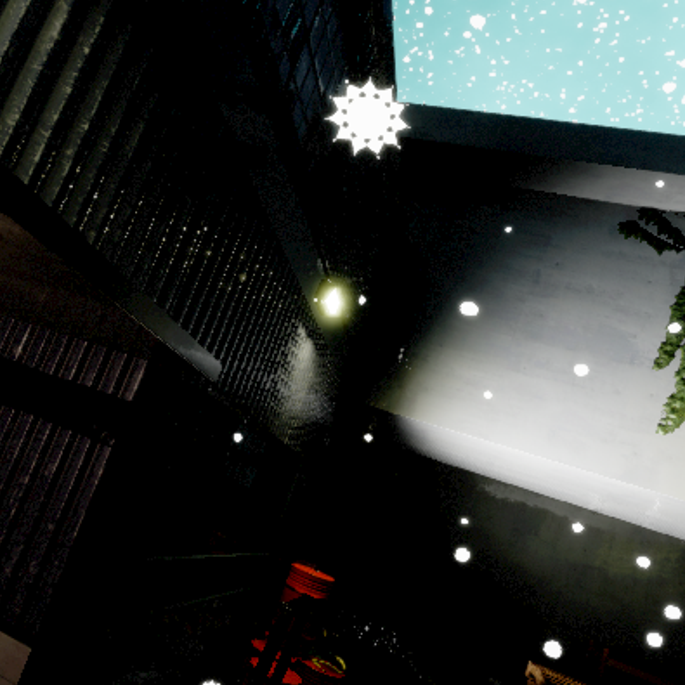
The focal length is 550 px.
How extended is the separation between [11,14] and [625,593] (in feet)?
47.5

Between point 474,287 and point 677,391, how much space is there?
12.3 feet

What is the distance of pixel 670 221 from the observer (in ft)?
36.5

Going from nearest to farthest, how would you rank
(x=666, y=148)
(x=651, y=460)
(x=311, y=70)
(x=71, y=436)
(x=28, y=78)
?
(x=28, y=78), (x=71, y=436), (x=311, y=70), (x=651, y=460), (x=666, y=148)

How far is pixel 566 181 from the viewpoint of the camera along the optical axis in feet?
36.8

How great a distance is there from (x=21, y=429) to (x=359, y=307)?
615 cm

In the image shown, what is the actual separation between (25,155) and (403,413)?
8.83 meters

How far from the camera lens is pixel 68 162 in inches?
98.1

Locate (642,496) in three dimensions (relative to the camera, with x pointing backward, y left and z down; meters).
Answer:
(-10.19, -5.12, 2.77)

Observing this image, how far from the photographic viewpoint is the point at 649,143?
10594mm

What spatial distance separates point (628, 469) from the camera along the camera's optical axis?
31.8 ft

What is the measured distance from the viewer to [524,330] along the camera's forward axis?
10757 millimetres

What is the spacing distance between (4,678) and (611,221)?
11.6 metres

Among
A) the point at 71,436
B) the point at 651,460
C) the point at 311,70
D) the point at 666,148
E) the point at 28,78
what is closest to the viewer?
the point at 28,78

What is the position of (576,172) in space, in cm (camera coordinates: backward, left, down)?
(-1094, -403, -289)

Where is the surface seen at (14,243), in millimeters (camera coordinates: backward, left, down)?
(-1918, 1190, -351)

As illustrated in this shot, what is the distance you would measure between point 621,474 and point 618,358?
2.01m

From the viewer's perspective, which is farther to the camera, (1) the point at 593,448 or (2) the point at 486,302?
(2) the point at 486,302

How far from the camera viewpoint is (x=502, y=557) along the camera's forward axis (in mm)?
13044

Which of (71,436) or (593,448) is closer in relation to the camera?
(71,436)

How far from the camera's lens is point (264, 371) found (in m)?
5.63

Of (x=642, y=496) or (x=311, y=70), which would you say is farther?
(x=642, y=496)

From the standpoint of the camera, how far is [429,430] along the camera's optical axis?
36.0 feet
